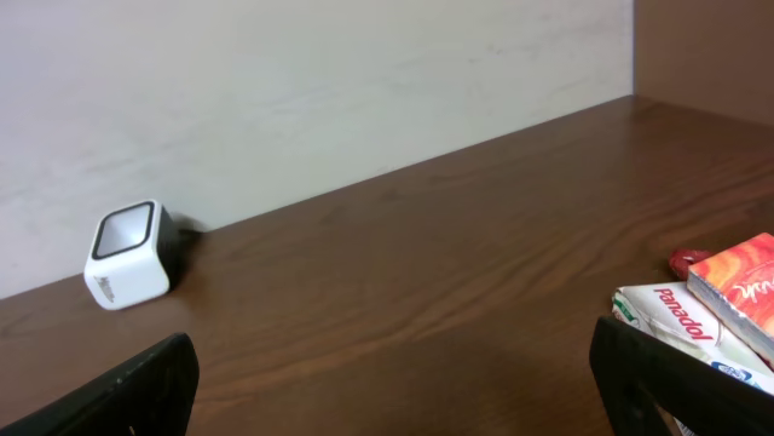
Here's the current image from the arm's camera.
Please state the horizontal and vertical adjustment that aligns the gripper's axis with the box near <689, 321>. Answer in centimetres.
18.7 cm to the right, then 8.6 cm down
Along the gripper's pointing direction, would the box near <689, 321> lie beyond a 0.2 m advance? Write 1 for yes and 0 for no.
0
